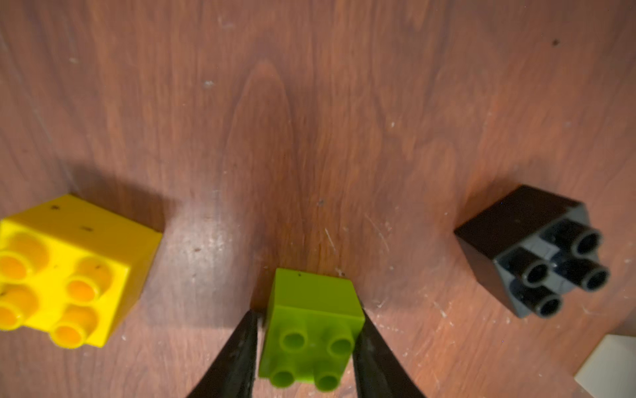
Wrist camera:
| the black brick seen at [537, 248] depth estimate | 77 millimeters |
| depth margin the point at [501, 341] over the point at [554, 305] | 35 millimeters |
| point-to-point distance the yellow brick seen at [69, 268]–the lime green lego brick seen at [311, 330] | 75 millimeters |
| est. distance the point at [159, 74] to the black brick seen at [537, 248] | 133 millimeters |
| the yellow brick seen at [69, 268] observed depth | 65 millimeters |
